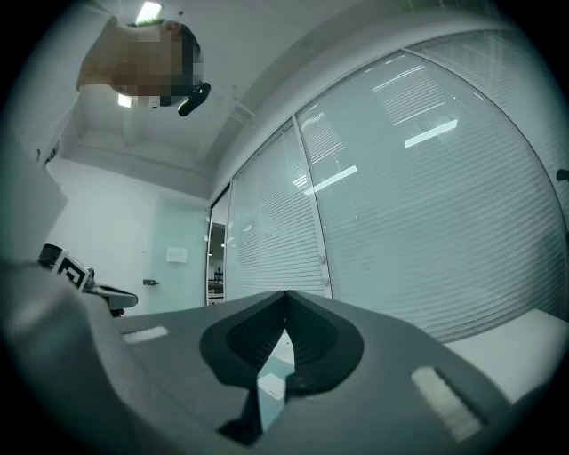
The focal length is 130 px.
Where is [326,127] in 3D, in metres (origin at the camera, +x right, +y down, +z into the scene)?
(0.238, -0.577, 0.679)

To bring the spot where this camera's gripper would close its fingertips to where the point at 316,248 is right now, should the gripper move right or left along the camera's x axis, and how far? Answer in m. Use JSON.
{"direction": "right", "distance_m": 0.147}

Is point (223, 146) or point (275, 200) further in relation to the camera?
point (223, 146)

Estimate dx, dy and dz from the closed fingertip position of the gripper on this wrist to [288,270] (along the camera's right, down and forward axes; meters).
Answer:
(0.017, 0.193, 0.585)

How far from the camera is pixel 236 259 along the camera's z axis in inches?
43.32

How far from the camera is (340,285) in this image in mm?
491

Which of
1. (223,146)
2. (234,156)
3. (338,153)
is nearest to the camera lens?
(338,153)

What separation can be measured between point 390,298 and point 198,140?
2944mm

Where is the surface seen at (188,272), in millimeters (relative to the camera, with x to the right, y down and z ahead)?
(-1351, 664, 1563)

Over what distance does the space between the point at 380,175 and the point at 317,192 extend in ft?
0.969

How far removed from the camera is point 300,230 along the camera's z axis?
68.8cm

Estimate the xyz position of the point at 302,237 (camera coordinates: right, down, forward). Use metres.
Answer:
(0.082, 0.067, 0.672)

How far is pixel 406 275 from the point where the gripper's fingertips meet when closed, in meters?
0.479

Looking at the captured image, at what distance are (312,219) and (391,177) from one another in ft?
1.283

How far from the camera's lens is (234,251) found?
1164 mm

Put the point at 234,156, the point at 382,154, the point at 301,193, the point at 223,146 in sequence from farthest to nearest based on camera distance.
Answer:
the point at 223,146 → the point at 234,156 → the point at 301,193 → the point at 382,154

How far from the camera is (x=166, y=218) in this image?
152.3cm

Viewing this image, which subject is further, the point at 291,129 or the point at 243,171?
the point at 243,171

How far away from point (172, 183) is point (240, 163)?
1362 mm

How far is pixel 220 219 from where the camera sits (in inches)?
88.50

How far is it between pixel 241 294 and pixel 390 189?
1141 millimetres

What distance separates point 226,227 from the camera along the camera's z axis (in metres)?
1.377

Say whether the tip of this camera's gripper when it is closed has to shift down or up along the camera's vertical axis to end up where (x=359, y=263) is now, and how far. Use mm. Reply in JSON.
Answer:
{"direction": "down", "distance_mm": 95}

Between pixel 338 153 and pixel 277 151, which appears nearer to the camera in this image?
pixel 338 153

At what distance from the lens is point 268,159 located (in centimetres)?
106.5

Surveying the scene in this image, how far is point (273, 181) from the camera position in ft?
3.115

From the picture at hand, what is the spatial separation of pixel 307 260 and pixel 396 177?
20.51 inches
